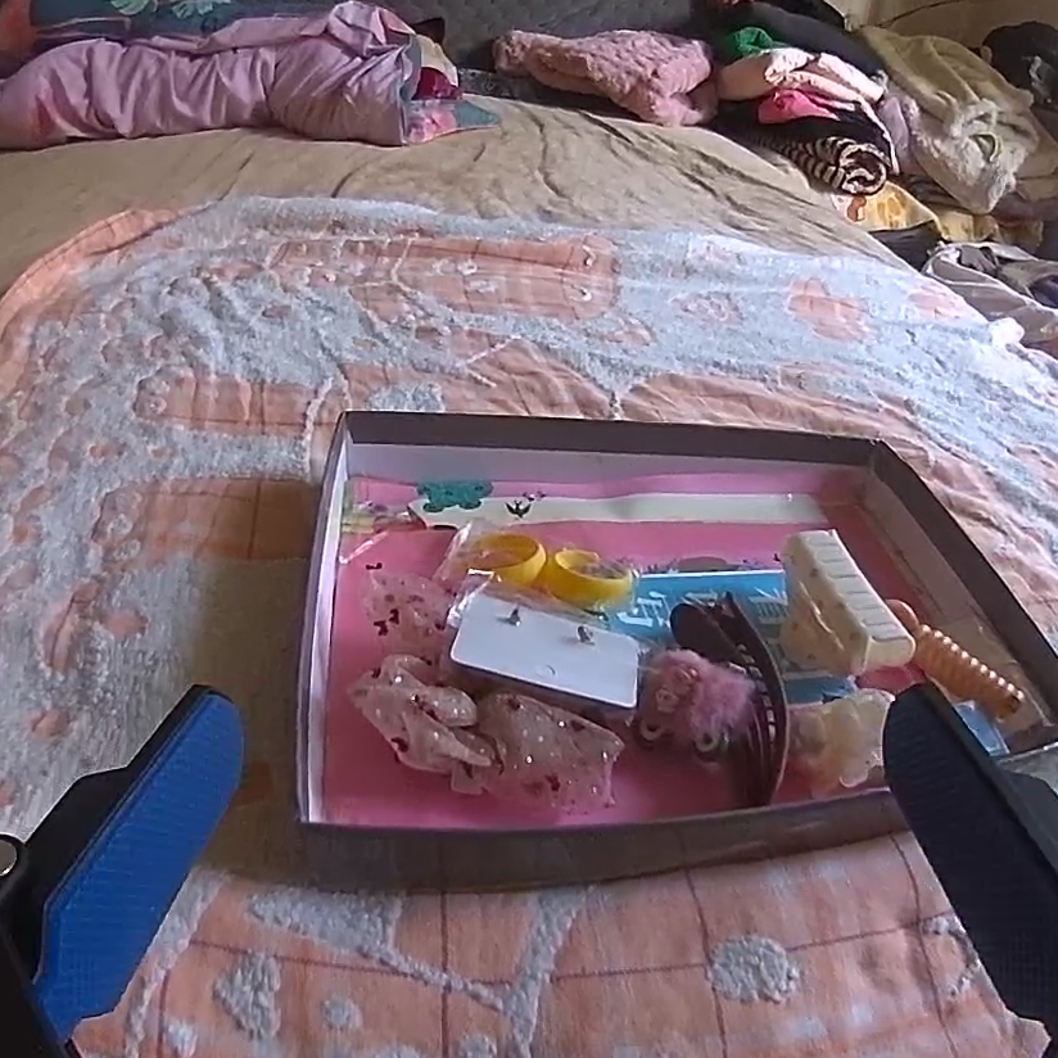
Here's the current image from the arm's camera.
The white earring card located at (547, 664): how long, in centimetres? 6.4
Which is the far one, the white earring card located at (547, 664) or the shallow cardboard box located at (598, 844)? white earring card
